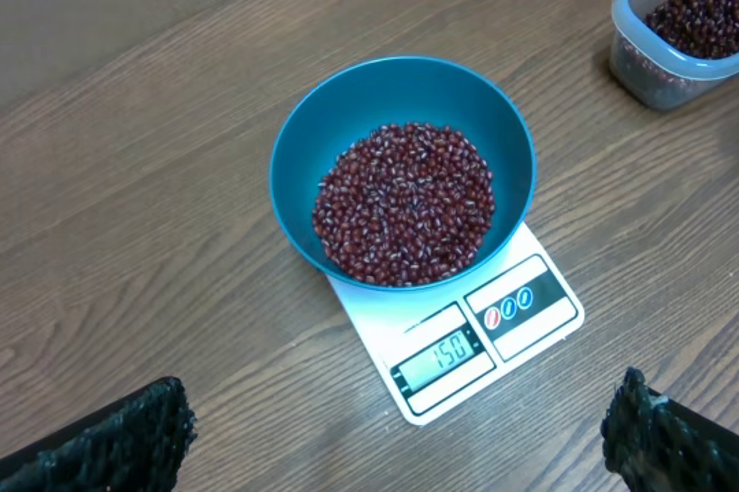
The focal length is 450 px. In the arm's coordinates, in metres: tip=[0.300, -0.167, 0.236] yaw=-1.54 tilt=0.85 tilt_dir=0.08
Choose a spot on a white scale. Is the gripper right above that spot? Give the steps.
White scale: at (449, 335)
Spot straight below the gripper: (421, 421)
Error right in the picture ≈ 0.021 m
Error up in the picture ≈ 0.058 m
Picture right, in the arm's axes = (cos(yaw), sin(yaw)) = (cos(-1.54), sin(-1.54)) = (0.031, -1.000)
Picture up, in the arm's axes = (-sin(yaw), cos(yaw)) = (1.000, 0.031)
Move = error right · picture right + error up · picture up = 0.021 · (0.031, -1.000) + 0.058 · (1.000, 0.031) = (0.059, -0.019) m
Goal = tip + move = (0.300, -0.167) + (0.059, -0.019) = (0.359, -0.186) m
Distance to move = √(0.059² + (-0.019)²) = 0.062 m
Lined up (within 0.02 m)? 0.062 ≥ 0.02, so no
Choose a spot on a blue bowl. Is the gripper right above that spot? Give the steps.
Blue bowl: at (397, 89)
Spot straight below the gripper: (421, 421)
Error right in the picture ≈ -0.016 m
Error up in the picture ≈ 0.227 m
Picture right, in the arm's axes = (cos(yaw), sin(yaw)) = (cos(-1.54), sin(-1.54)) = (0.031, -1.000)
Picture up, in the arm's axes = (-sin(yaw), cos(yaw)) = (1.000, 0.031)
Move = error right · picture right + error up · picture up = -0.016 · (0.031, -1.000) + 0.227 · (1.000, 0.031) = (0.227, 0.023) m
Goal = tip + move = (0.300, -0.167) + (0.227, 0.023) = (0.527, -0.144) m
Distance to move = √(0.227² + 0.023²) = 0.228 m
Lined up (within 0.02 m)? 0.228 ≥ 0.02, so no
